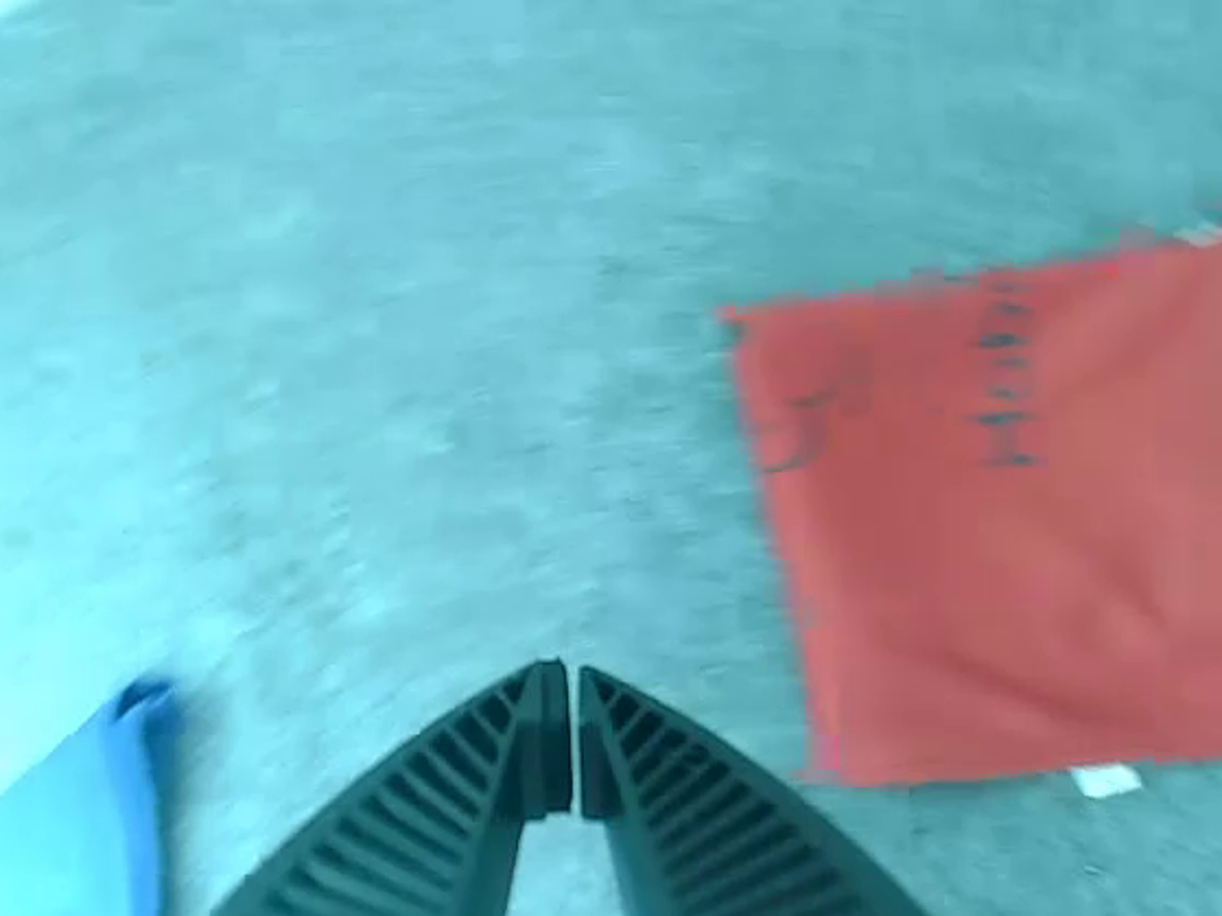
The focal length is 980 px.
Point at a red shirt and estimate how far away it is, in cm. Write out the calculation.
Pixel: (1046, 514)
Edge pixels: (1027, 268), (1061, 768)
Apparent span = sqrt((1061 - 1027)^2 + (768 - 268)^2) = 501 px
True span ≈ 15.3 cm
Depth = focal length * true span / apparent span = 980 * 15.3 / 501 = 29.9 cm
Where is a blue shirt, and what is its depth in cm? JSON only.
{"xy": [51, 877], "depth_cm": 30.6}
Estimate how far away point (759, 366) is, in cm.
31.1
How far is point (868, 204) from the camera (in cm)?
32.3
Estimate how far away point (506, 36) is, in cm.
34.4
